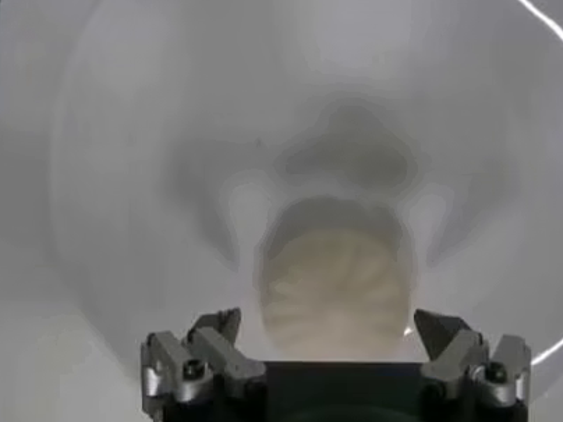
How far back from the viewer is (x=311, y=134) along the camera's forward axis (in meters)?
0.265

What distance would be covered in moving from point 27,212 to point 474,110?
0.268 metres

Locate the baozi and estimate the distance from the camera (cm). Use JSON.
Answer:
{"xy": [333, 286], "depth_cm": 25.5}

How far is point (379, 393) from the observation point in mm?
150

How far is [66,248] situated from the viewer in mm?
251

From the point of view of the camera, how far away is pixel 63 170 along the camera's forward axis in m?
0.248

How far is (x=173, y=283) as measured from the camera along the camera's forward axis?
265 millimetres

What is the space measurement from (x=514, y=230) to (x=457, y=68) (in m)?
0.101

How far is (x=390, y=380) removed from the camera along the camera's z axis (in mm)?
157

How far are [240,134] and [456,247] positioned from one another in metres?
0.143

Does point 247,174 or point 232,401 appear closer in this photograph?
point 232,401

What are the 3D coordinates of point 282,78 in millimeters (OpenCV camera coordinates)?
(1, -76, 263)

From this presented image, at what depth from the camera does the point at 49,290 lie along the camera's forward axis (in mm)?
273

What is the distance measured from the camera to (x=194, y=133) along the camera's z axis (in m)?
0.264

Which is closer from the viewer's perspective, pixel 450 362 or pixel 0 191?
pixel 450 362

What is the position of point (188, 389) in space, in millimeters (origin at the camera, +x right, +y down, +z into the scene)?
(-29, 57, 146)

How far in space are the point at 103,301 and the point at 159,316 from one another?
0.102 ft
